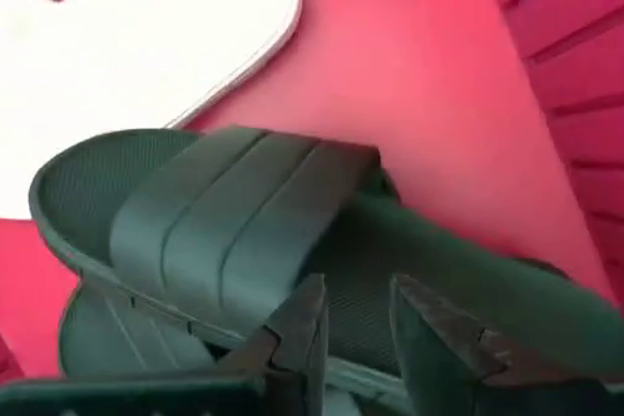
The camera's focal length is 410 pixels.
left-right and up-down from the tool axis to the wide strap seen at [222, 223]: Left: 4.5 cm / up: 0.5 cm.
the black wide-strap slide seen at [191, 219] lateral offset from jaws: Left: 5.6 cm.
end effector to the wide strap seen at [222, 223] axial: 3.5 cm.
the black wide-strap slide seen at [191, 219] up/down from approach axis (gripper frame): Up: 0.6 cm.
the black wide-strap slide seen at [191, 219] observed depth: 14.2 cm.
